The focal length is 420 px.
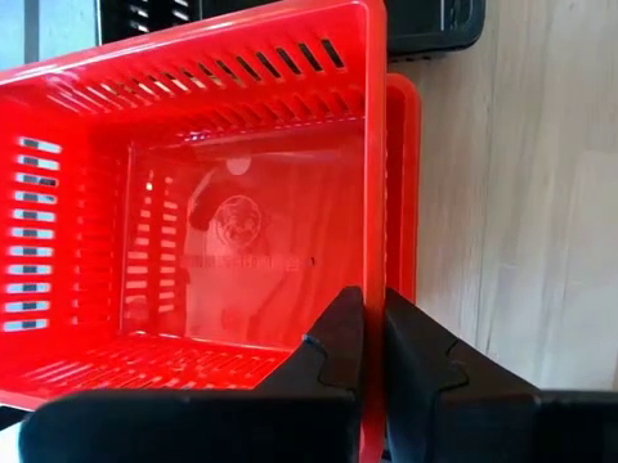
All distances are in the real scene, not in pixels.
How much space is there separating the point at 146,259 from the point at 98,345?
4.5 cm

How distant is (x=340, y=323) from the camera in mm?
81

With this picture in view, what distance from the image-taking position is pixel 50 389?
0.158 meters

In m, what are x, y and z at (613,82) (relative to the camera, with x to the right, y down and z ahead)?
(0.150, -0.073, 0.194)

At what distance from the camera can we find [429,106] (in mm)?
229

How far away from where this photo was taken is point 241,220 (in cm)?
19.5

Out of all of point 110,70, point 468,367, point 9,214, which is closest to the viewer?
point 468,367

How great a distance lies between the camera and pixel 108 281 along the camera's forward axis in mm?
212

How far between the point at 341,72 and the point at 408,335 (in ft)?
0.334

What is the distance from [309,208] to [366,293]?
3.60 inches

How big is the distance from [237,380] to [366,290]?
89mm

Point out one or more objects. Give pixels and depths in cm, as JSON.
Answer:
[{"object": "red basket", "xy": [168, 220], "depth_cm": 21.1}]

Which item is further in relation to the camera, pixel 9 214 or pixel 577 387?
pixel 577 387

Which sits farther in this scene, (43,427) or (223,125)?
(223,125)

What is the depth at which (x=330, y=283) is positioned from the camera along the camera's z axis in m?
0.175

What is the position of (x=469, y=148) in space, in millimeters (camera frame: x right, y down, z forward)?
(88, -45, 222)

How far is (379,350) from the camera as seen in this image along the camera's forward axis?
9.0cm

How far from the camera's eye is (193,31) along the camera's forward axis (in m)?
0.134
